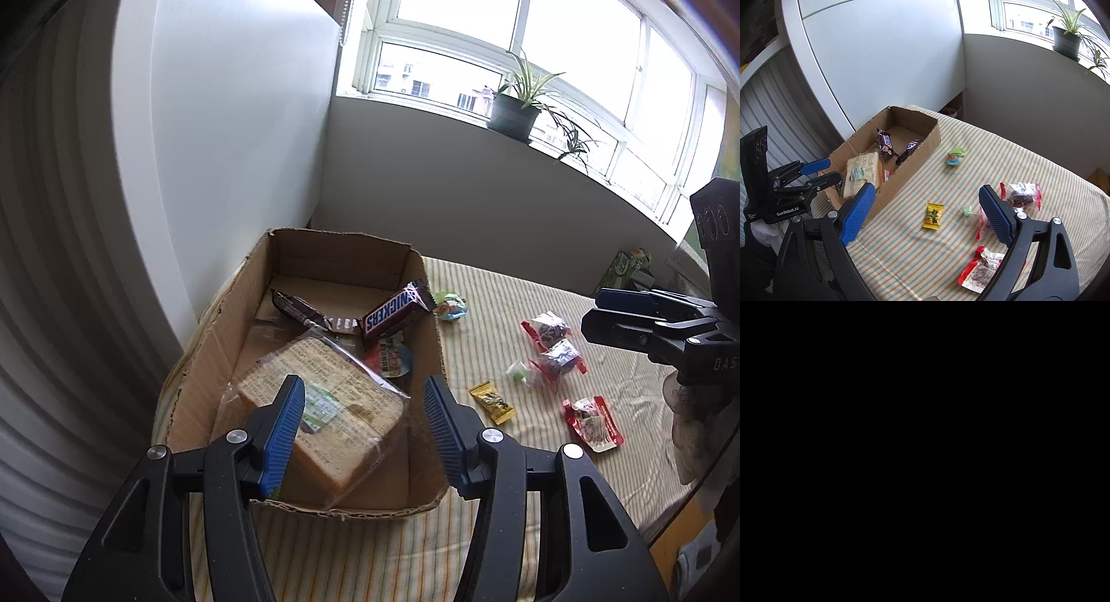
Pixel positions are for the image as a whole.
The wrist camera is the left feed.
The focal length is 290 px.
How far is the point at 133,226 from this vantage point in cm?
12.5

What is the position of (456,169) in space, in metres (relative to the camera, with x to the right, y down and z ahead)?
(0.248, -0.375, 0.677)

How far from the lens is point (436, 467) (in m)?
0.15

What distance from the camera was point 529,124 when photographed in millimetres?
566

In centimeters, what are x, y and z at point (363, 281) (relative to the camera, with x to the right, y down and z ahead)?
(-0.1, -3.0, 33.0)

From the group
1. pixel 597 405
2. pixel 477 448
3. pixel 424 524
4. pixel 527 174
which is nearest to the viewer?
pixel 477 448

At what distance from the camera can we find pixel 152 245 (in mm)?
149

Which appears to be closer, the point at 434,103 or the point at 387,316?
the point at 387,316

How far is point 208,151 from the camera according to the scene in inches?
7.68

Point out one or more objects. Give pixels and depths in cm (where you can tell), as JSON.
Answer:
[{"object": "yellow candy", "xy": [493, 402], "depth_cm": 23.6}, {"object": "wrapped bread loaf", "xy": [342, 407], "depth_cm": 18.3}, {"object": "cardboard box", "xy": [199, 371], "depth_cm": 16.8}, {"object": "round green jelly cup", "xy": [451, 306], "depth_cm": 31.1}, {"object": "potted plant", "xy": [513, 111], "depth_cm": 54.5}, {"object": "green carton", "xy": [624, 268]}]

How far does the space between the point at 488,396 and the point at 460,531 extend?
13.0 cm

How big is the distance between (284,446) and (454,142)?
30.34 inches

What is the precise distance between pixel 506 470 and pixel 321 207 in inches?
32.45

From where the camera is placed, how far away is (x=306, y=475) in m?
0.15

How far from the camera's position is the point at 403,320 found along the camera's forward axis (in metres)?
0.25

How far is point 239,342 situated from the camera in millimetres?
239

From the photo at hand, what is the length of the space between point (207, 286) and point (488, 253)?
82.5cm

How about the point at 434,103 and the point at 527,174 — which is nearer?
the point at 527,174
